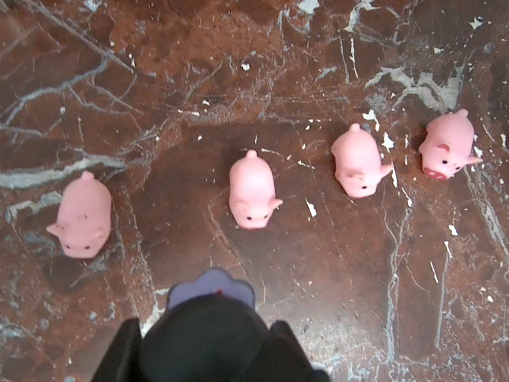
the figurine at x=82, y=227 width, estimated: 1.3 in.
